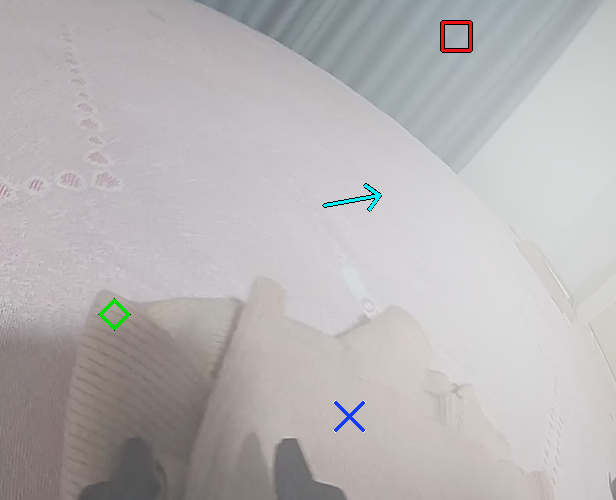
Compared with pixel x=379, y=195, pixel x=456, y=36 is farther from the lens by 1.117 m.
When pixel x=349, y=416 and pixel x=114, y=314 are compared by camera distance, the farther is pixel x=349, y=416.
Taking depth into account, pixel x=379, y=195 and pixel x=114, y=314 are 0.473 m apart.
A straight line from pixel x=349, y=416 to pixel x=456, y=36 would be 1.965 m long.
